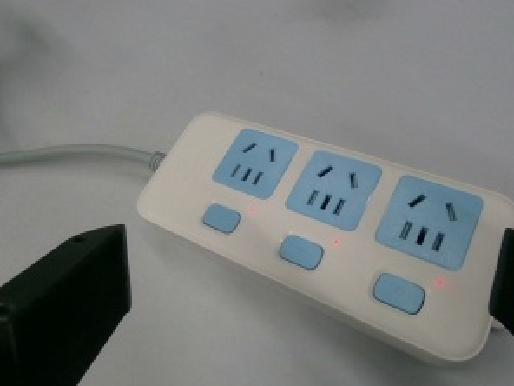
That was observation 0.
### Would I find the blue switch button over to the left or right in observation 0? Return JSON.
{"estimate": "right"}

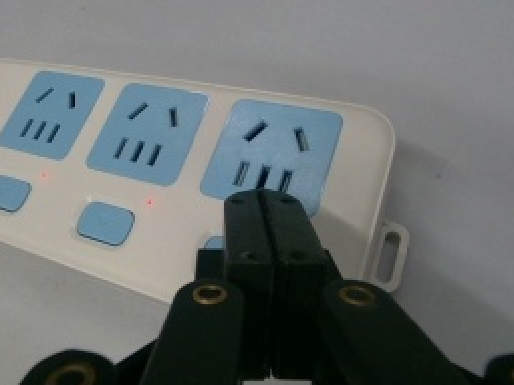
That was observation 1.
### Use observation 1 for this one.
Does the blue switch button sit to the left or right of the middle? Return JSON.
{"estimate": "left"}

